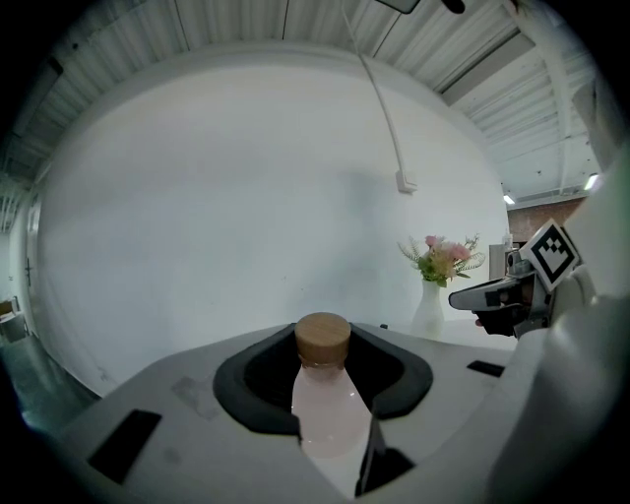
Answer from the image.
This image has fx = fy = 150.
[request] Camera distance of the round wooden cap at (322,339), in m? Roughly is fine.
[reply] Around 0.08 m.
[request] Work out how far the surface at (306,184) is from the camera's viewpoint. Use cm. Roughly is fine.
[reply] Around 47 cm.
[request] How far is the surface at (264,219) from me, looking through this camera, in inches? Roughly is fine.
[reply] Around 17 in.
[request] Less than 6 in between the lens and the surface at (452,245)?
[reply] No.
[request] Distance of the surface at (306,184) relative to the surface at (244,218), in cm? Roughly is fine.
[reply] Around 23 cm.
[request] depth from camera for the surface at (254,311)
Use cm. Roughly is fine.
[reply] Around 42 cm.
